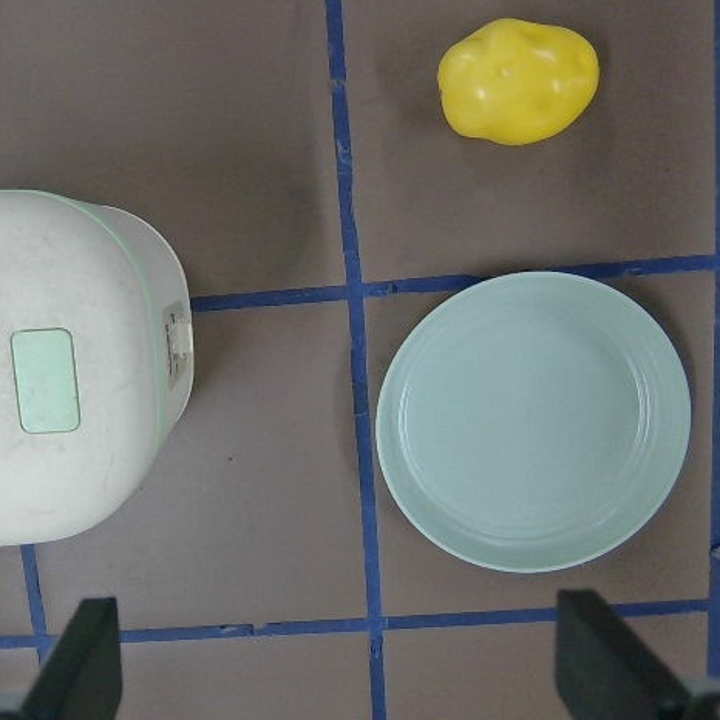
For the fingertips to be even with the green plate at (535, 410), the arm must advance thirty-two centimetres.
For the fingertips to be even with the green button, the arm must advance fifteen centimetres.
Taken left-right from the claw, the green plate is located sixteen centimetres to the right.
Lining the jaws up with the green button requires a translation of eleven centimetres to the left and four centimetres up.
